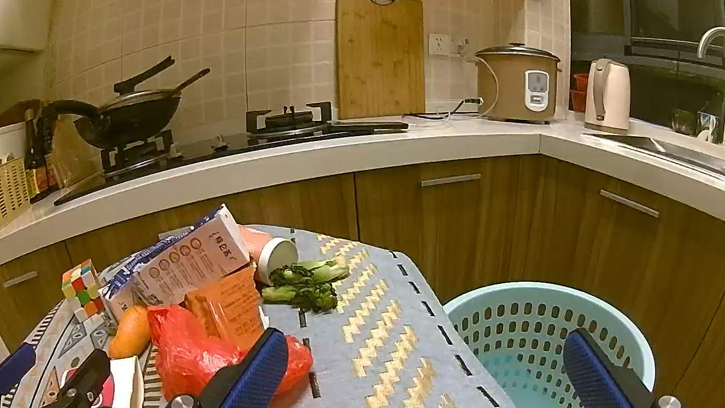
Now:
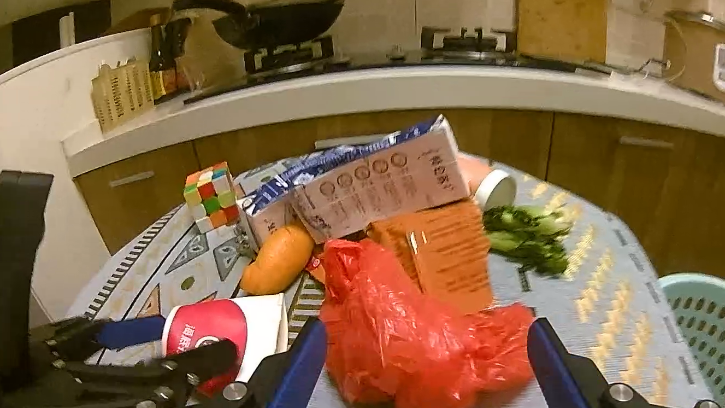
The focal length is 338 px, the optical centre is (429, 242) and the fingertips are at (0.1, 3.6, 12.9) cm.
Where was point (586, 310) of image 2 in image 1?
[351, 333]
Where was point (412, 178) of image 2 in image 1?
[207, 256]
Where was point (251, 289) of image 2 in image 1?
[115, 356]
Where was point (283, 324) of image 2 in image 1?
[138, 378]
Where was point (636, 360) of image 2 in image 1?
[396, 363]
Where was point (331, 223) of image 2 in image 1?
[162, 299]
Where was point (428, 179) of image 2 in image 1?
[217, 254]
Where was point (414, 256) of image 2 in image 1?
[213, 313]
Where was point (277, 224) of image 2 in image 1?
[128, 305]
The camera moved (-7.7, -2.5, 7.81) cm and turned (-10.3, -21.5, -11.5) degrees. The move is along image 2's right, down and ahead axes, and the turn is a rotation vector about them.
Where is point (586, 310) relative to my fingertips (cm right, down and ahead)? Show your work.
Same point in image 1: (351, 333)
Lens distortion: too large to triangulate
Depth ≈ 21.3 cm
Right of the camera ≈ 10.9 cm
Down from the camera ≈ 4.7 cm
From the fingertips = (right, down, depth) − fingertips = (10.9, 4.7, 21.3) − (0.1, 3.6, 12.9) = (10.8, 1.1, 8.4) cm
Between the fingers? no
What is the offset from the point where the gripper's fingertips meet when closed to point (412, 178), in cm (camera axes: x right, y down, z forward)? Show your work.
Same point in image 1: (207, 256)
Lens distortion: too large to triangulate
Depth ≈ 23.4 cm
Right of the camera = (x − centre x) × depth ÷ focal length = (412 − 429) × 23.4 ÷ 338 = -1.2 cm
Down from the camera = (y − centre y) × depth ÷ focal length = (178 − 242) × 23.4 ÷ 338 = -4.4 cm
From the fingertips = (right, down, depth) − fingertips = (-1.2, -4.4, 23.4) − (0.1, 3.6, 12.9) = (-1.3, -8.0, 10.5) cm
Between the fingers? no
